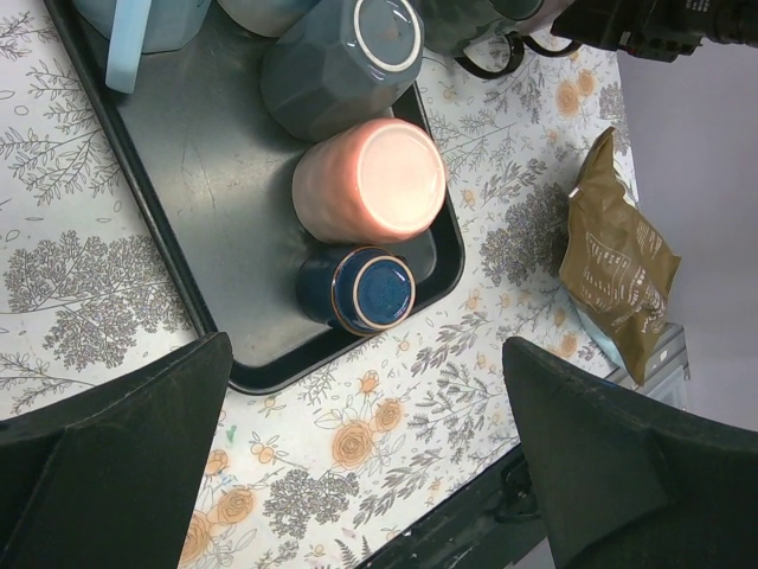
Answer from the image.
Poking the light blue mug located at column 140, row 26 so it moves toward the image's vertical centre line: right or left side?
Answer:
left
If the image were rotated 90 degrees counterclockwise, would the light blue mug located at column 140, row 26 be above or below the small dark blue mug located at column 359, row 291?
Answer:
below
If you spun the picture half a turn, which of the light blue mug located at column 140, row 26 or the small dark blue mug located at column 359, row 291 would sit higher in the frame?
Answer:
the small dark blue mug
